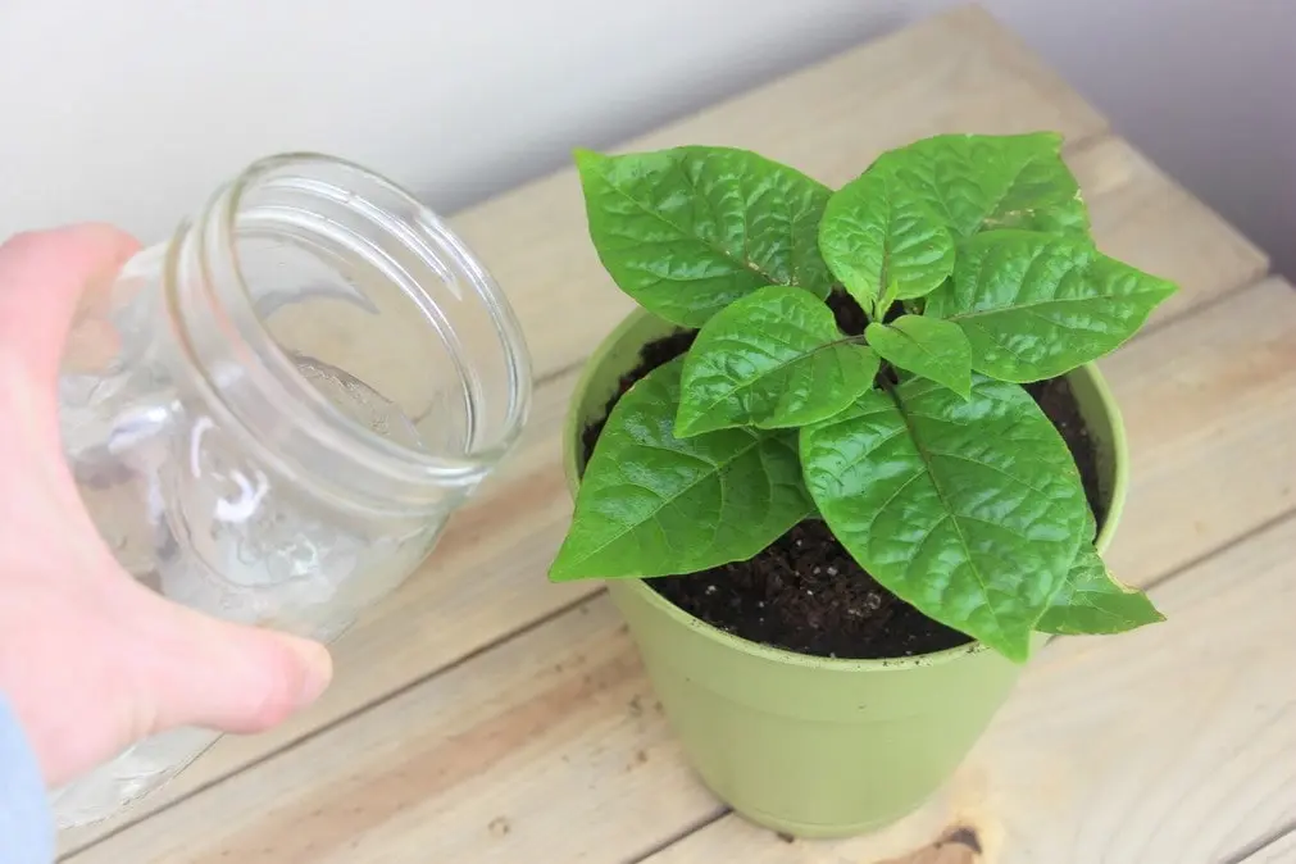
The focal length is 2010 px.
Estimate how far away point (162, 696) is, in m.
0.408
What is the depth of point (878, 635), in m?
0.466
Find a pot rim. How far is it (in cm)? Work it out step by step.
Pixel: (785, 653)
Edge pixels: (571, 494), (1110, 540)
Size in the image = sqrt((1110 - 571)^2 + (540 - 494)^2) = 541 px
True size: about 12.7 cm
Depth = focal length * true size / size in the image = 2010 * 12.7 / 541 = 47.2 cm
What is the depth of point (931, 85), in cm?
68.4
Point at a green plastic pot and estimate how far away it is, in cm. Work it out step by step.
Pixel: (817, 703)
Edge pixels: (568, 481), (964, 753)
Size in the image = sqrt((964 - 568)^2 + (753 - 481)^2) = 480 px
True size: about 11.6 cm
Depth = focal length * true size / size in the image = 2010 * 11.6 / 480 = 48.6 cm
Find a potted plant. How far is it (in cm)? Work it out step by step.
Pixel: (850, 455)
Edge pixels: (809, 833), (887, 154)
Size in the image = sqrt((887 - 809)^2 + (833 - 154)^2) = 683 px
True size: about 15.2 cm
Depth = focal length * true size / size in the image = 2010 * 15.2 / 683 = 44.7 cm
